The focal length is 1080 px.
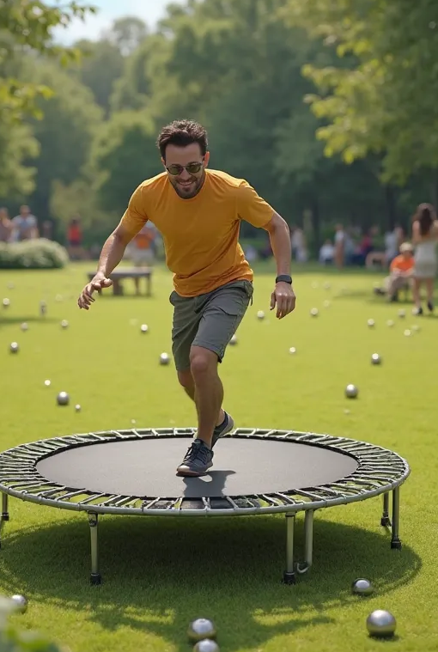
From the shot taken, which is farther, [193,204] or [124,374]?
[124,374]

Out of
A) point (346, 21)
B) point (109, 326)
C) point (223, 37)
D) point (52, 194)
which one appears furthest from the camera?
point (52, 194)

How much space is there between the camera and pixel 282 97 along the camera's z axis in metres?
60.5

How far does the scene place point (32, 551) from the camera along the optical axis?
6.20 m

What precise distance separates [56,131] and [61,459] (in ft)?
247

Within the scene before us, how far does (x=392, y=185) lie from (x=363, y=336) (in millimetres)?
35827

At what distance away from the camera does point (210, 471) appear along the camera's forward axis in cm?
639

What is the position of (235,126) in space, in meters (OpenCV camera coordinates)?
(0.93, -11.09, 60.19)

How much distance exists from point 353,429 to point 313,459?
9.89ft

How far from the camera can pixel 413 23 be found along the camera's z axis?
91.7ft

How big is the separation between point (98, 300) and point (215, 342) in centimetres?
2109

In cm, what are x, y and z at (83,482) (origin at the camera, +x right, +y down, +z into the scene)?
(-76, 88, 606)

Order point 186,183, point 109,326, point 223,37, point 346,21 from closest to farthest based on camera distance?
point 186,183, point 109,326, point 346,21, point 223,37

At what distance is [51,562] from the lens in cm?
599

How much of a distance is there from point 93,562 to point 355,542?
1.67 m

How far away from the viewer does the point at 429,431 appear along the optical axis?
31.6ft

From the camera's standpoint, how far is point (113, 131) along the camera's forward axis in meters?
70.2

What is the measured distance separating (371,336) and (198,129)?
11865 mm

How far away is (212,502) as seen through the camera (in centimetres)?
554

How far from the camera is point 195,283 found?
655cm

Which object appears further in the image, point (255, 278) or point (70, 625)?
point (255, 278)

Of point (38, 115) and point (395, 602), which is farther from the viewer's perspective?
point (38, 115)

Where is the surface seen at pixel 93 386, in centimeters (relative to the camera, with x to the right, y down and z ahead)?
(-147, 71, 1258)
